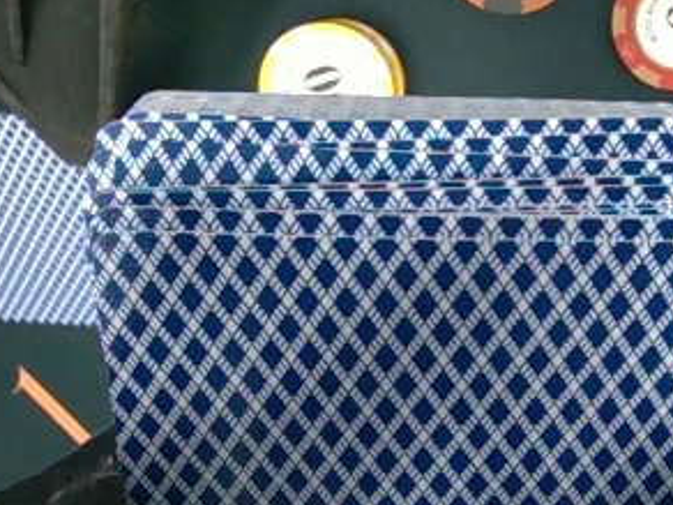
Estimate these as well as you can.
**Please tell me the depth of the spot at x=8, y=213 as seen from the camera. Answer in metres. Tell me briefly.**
0.354 m, roughly.

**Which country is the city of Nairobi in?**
Nairobi is in Kenya.

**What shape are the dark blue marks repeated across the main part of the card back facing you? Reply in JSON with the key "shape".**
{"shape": "diamond"}

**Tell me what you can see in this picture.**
I see a close-up of a blue and white patterned deck of cards above a dark green surface, with some poker chips behind it and another blue and white patterned item at the left.

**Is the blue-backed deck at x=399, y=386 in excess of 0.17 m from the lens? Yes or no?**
no

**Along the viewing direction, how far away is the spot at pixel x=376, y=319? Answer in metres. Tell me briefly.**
0.103 m, roughly.

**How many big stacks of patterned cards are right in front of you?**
Just one

